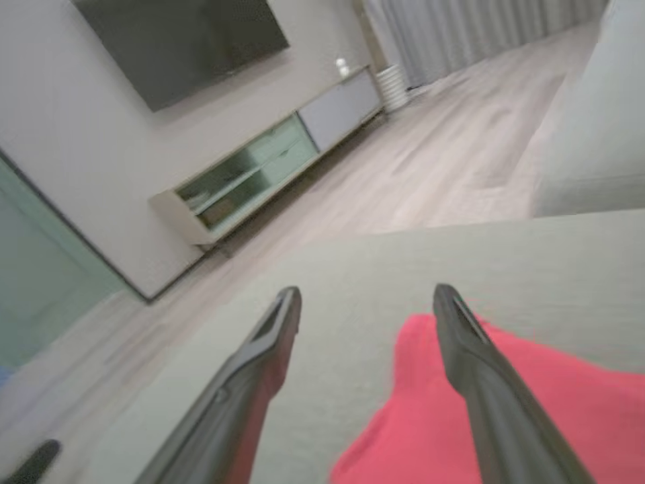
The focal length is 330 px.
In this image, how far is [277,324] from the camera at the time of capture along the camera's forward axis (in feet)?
0.30

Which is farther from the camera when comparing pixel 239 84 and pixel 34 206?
pixel 239 84

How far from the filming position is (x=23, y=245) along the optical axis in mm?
2266

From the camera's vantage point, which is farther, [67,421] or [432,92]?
[432,92]

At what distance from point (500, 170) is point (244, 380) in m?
1.37

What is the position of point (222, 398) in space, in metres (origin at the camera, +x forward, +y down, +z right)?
(0.068, 0.032, -0.020)

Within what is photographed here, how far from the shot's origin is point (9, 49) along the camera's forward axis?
5.694 ft

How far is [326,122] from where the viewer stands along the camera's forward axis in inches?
98.00

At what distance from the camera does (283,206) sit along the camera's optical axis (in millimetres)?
2420

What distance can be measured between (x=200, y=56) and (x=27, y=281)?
181.4 centimetres

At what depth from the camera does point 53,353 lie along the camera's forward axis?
243.9cm

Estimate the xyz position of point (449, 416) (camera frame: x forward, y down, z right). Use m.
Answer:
(0.169, 0.097, 0.070)

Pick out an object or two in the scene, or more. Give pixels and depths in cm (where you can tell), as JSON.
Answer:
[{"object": "garment", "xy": [590, 408]}, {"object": "TV cabinet", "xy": [267, 175], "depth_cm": 220.8}]

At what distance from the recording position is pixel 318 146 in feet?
8.00

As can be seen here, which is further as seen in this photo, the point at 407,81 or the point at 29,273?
the point at 407,81

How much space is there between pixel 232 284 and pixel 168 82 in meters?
1.28

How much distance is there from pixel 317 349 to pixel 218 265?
6.168 ft

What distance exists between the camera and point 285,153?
7.495 feet
